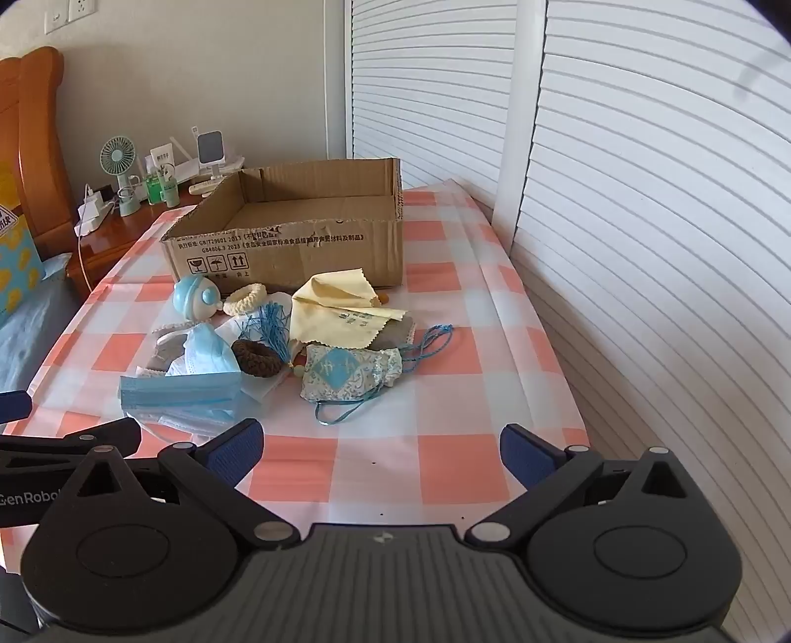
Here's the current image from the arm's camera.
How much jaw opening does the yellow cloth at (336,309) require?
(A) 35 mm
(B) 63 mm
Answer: (B)
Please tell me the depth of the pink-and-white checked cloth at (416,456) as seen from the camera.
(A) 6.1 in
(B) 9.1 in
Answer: (B)
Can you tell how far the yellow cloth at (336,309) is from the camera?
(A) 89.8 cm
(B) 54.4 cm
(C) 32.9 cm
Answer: (C)
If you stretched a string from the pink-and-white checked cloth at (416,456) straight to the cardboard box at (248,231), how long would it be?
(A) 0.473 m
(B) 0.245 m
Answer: (B)
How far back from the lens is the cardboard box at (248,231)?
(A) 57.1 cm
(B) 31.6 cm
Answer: (B)
